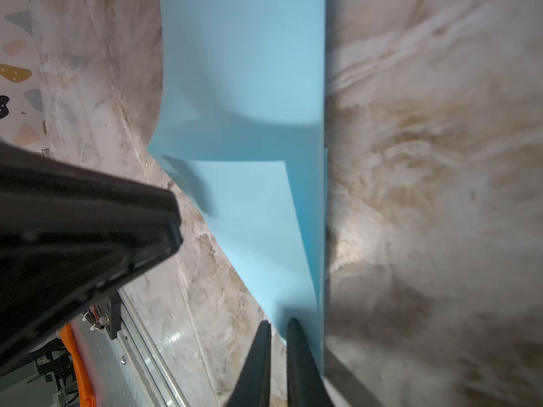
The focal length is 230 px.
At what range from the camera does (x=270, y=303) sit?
4.04 inches

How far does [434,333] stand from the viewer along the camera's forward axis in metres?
0.062

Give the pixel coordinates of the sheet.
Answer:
(251,211)

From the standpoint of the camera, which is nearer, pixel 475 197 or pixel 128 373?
pixel 475 197

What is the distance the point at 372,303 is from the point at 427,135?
0.049m

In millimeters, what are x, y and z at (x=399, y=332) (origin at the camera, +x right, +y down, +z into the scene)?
(39, 37, 68)

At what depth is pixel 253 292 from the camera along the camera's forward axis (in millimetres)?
109

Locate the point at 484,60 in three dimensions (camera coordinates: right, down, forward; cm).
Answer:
(4.6, -2.9, 4.7)

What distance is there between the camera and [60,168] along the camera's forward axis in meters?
0.067

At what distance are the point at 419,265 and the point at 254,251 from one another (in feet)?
0.211

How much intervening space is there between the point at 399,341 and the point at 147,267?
0.272 feet

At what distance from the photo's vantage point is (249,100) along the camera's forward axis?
86mm

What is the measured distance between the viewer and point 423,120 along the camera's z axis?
5.6 cm

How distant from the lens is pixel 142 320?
0.229 m

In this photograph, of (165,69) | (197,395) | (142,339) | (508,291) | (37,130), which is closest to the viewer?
(508,291)

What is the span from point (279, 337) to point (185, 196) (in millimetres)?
88

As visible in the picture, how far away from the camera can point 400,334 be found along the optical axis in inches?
2.67

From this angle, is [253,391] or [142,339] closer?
[253,391]
